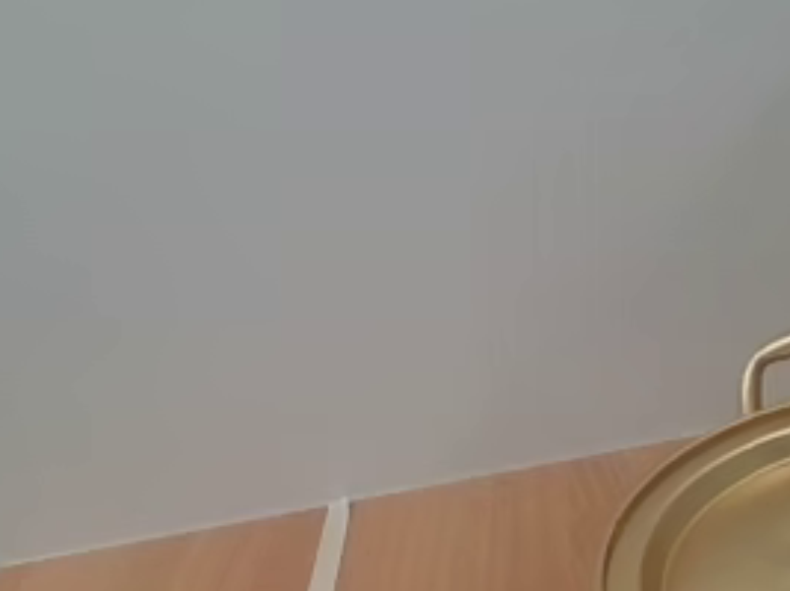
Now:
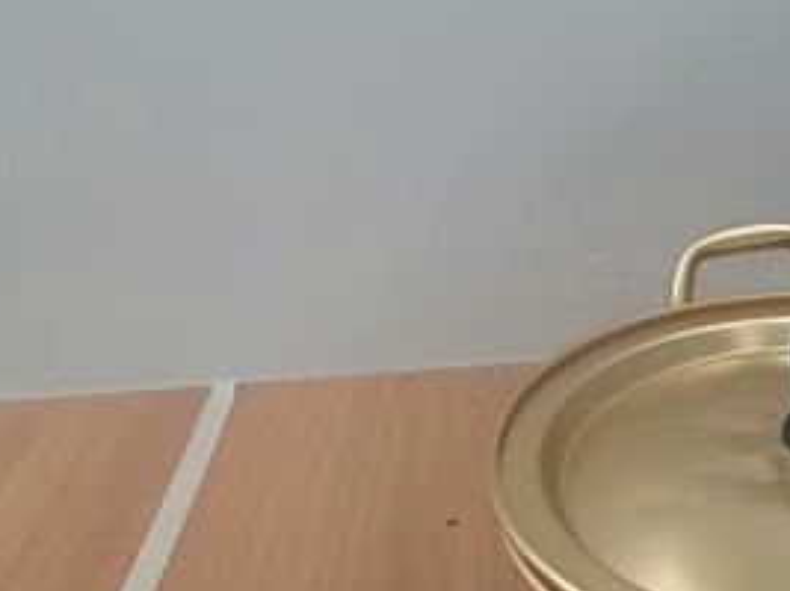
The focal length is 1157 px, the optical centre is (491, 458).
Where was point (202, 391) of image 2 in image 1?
[319, 512]
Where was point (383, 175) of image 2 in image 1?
[462, 303]
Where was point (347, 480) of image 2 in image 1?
[464, 589]
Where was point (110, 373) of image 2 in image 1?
[234, 505]
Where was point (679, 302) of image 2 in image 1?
[749, 411]
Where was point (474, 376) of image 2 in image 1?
[567, 471]
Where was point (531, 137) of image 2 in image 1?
[594, 252]
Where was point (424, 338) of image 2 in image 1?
[517, 441]
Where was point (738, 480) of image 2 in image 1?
out of view
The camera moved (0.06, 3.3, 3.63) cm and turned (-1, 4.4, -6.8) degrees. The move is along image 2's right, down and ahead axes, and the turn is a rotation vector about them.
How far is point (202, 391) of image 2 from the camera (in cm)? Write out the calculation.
In image 1: (319, 512)
Lens distortion: small
Without the rotation = (319, 512) rotated by (1, -4.4, 6.8) degrees = (223, 466)
Parallax in y = 466 - 391 = 75 px
Pixels from centre = 466 - 458 = 8 px
Depth = (focal length × move down - pixels from centre × move ahead) / parallax = (1157 × 3.3 - 8 × 3.63) / 75 = (3818.1 - 29.04) / 75 = 3789.06 / 75 = 50.5 cm
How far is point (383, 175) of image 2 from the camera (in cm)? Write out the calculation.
In image 1: (462, 303)
Lens distortion: small
Without the rotation = (462, 303) rotated by (1, -4.4, 6.8) degrees = (393, 274)
Parallax in y = 274 - 175 = 99 px
Pixels from centre = 274 - 458 = -184 px
Depth = (focal length × move down - pixels from centre × move ahead) / parallax = (1157 × 3.3 - (-184) × 3.63) / 99 = (3818.1 - (-667.92)) / 99 = 4486.02 / 99 = 45.3 cm
